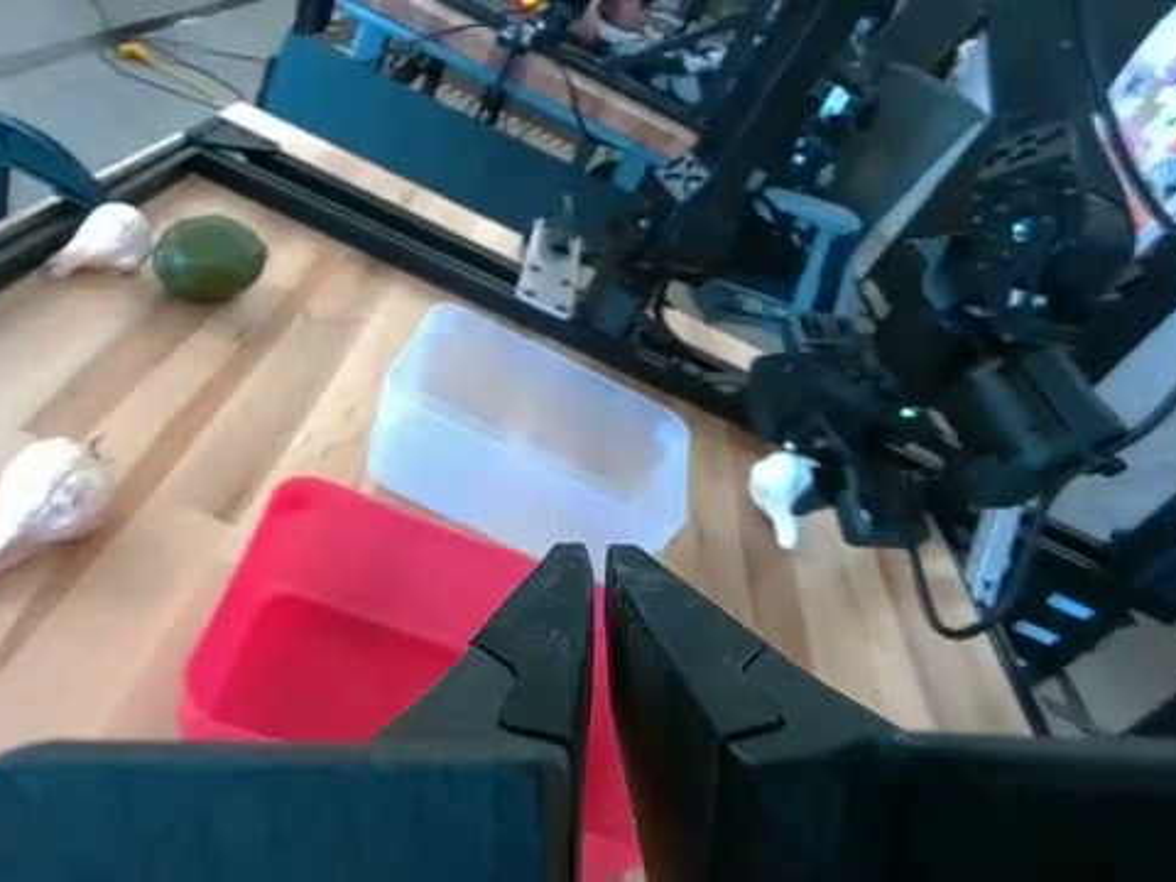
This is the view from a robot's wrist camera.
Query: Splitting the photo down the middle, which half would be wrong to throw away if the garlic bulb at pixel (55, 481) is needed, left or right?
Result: Left
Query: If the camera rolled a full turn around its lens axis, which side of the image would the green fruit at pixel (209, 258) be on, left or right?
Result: Left
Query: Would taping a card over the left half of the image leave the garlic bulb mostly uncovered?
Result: No
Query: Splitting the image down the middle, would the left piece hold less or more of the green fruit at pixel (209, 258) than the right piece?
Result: More
